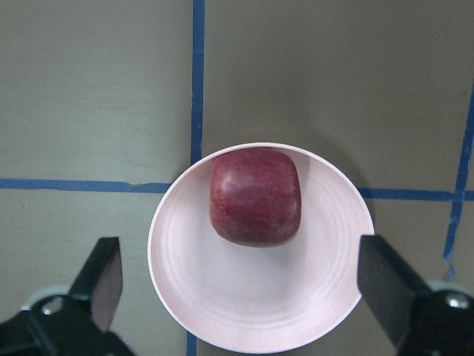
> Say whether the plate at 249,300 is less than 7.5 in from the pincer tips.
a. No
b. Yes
a. No
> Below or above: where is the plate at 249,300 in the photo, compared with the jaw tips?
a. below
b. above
a. below
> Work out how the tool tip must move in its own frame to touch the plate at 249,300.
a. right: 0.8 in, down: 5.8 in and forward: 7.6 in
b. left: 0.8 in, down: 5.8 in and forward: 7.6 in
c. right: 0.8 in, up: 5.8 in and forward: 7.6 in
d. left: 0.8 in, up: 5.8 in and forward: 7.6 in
a. right: 0.8 in, down: 5.8 in and forward: 7.6 in
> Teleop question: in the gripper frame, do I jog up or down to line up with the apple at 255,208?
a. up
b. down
b. down
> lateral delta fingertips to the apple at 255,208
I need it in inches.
Right: 0.7 in
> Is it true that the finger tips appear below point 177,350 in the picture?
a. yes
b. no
b. no
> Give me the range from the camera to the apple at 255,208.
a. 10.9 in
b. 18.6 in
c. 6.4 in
a. 10.9 in
